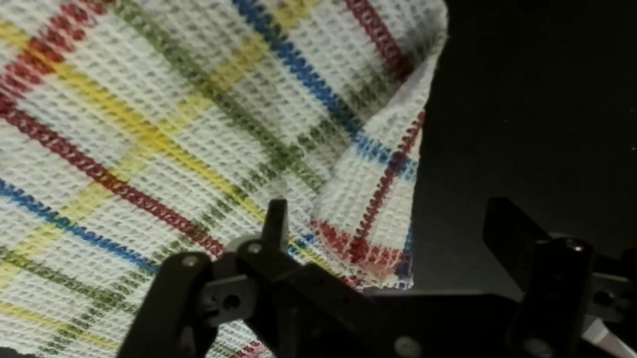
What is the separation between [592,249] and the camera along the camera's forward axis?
0.114 meters

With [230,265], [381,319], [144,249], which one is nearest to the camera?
[381,319]

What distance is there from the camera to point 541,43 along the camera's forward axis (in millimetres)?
150

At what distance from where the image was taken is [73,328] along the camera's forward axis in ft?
0.593

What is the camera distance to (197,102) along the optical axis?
132 mm

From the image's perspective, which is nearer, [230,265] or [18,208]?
[230,265]

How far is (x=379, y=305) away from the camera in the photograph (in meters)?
0.083

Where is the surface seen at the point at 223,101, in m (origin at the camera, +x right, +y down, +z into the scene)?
(-0.036, -0.029, 0.134)

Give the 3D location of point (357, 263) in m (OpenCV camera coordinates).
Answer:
(0.016, 0.036, 0.156)

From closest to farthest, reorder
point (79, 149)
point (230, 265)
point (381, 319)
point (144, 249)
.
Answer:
point (381, 319)
point (230, 265)
point (79, 149)
point (144, 249)

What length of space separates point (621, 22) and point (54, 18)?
8.28 inches

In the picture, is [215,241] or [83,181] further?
[215,241]

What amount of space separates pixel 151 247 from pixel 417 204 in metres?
0.128

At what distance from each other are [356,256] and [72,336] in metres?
0.150

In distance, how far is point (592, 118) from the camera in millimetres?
179

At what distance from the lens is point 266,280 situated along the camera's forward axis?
0.099m

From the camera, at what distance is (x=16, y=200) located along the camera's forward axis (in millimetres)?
139

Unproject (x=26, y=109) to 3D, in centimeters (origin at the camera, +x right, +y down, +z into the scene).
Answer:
(-9.8, -2.4, 12.2)

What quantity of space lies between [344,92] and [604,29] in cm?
11.4

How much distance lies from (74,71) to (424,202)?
15.6cm

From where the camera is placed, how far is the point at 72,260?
15.9cm

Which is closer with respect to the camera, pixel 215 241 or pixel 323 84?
pixel 323 84

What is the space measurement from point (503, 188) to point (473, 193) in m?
0.018
